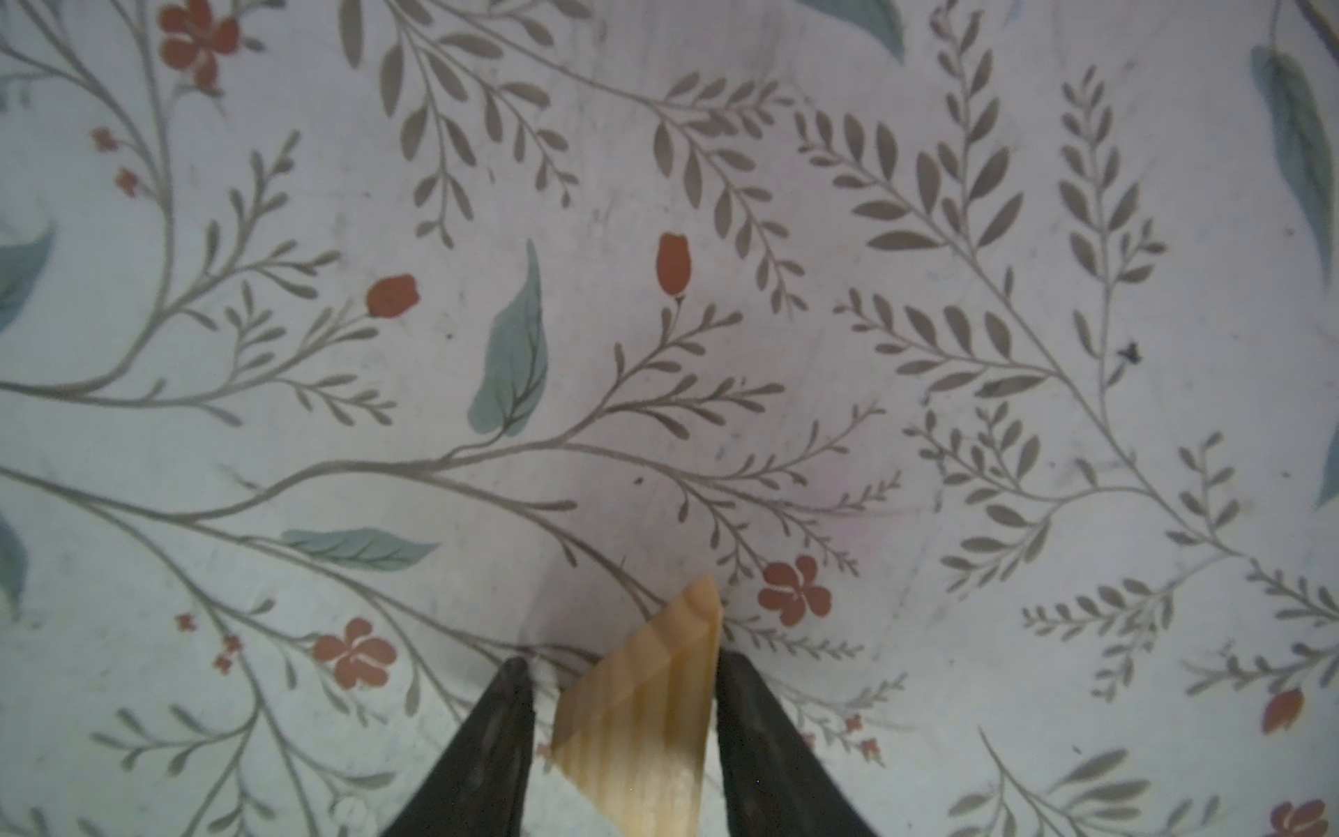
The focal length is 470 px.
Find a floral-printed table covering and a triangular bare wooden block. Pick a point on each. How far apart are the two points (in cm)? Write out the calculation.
Floral-printed table covering: at (504, 312), depth ≈ 8.5 cm
Triangular bare wooden block: at (634, 713), depth ≈ 8.4 cm
Offset in the image plane ≈ 7.1 cm
Depth offset = 8.5 - 8.4 = 0.1 cm
Distance = √(offset in the image plane² + depth offset²) = √(7.1² + 0.1²) = 7.1 cm
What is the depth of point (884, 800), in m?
0.103
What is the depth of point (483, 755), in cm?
6.8
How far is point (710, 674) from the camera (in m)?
0.084
